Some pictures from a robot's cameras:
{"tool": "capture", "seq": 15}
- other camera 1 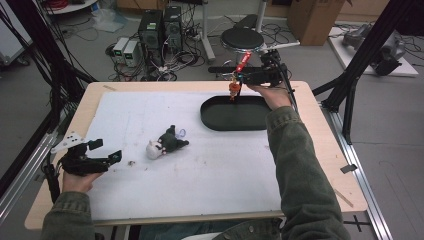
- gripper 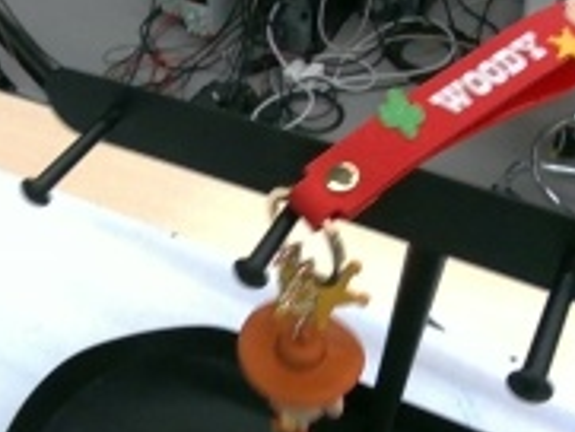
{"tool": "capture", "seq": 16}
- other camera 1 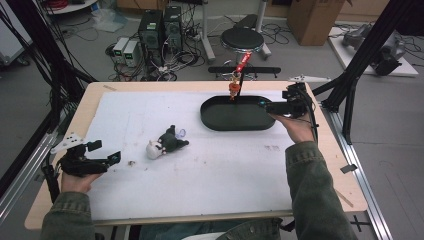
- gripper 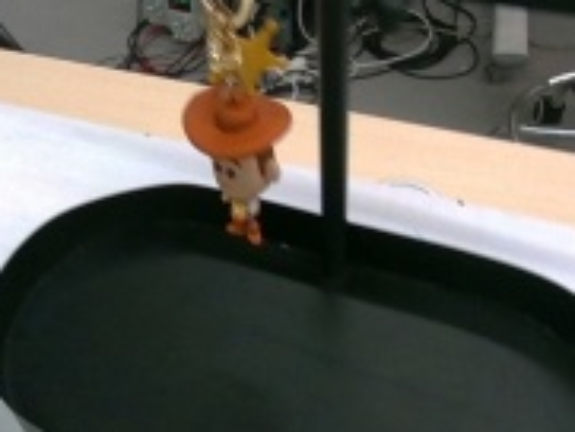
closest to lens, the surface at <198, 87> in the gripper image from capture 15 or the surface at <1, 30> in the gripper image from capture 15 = The surface at <1, 30> in the gripper image from capture 15.
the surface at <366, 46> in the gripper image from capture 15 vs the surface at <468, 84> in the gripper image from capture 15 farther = The surface at <366, 46> in the gripper image from capture 15.
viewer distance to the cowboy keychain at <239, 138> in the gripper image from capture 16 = 0.25m.
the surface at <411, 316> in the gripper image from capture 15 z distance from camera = 0.23m.
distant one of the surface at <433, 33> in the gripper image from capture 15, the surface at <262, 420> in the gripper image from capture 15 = The surface at <433, 33> in the gripper image from capture 15.
